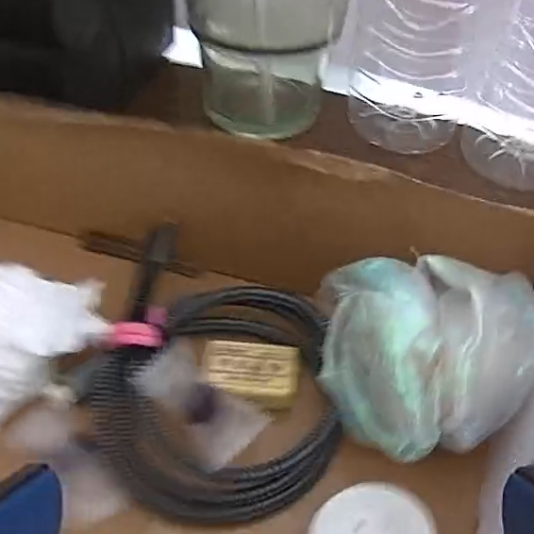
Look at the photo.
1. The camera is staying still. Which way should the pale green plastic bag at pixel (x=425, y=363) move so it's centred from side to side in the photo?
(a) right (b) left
(b)
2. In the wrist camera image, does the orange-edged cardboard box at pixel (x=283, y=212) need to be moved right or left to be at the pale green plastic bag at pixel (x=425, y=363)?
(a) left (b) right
(b)
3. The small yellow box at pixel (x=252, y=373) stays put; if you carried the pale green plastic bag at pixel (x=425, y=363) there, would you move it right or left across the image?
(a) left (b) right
(a)
